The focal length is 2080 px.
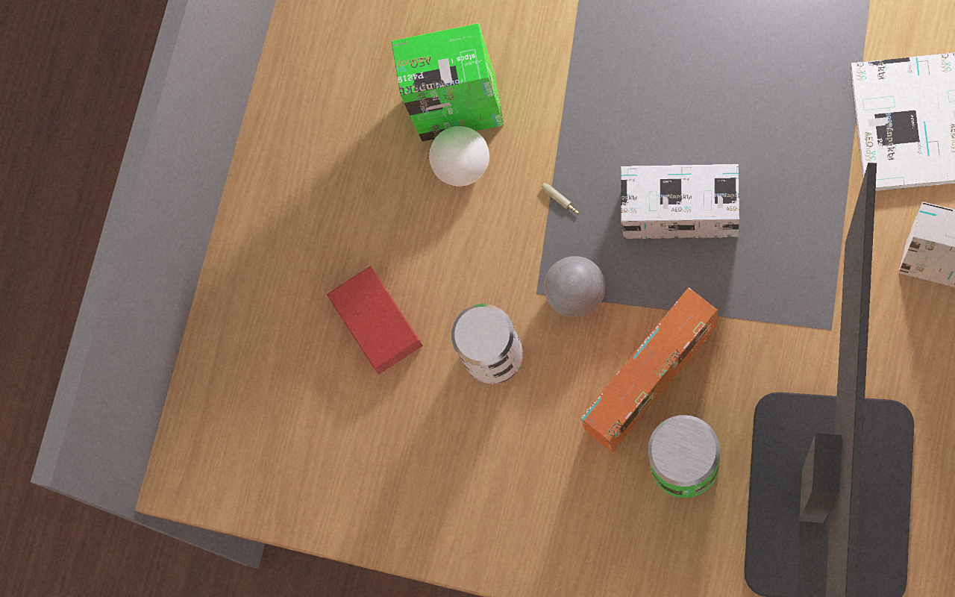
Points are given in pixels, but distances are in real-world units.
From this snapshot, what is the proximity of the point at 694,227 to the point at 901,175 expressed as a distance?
9.32 inches

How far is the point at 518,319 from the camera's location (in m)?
2.30

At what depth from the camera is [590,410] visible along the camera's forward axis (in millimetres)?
2184

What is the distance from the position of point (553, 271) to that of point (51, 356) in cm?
107.1

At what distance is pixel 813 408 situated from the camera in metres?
2.24

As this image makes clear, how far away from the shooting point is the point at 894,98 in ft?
7.52

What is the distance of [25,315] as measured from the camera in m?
3.06

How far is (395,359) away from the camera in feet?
7.50

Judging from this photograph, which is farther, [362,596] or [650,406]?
[362,596]

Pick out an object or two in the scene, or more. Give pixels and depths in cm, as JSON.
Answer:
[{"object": "can", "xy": [487, 343], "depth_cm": 217.5}, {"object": "ball", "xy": [574, 286], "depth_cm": 223.4}]

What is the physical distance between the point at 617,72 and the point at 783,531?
546 millimetres

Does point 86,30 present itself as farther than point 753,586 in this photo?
Yes

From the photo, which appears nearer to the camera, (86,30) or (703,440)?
(703,440)

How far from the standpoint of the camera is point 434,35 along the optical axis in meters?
2.20

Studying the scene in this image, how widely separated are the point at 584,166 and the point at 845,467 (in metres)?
0.57

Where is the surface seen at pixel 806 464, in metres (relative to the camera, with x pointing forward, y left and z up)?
(2.109, -0.333, -0.168)

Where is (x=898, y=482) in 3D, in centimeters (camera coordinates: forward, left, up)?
(221.1, -44.7, -19.5)

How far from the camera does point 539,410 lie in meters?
2.28
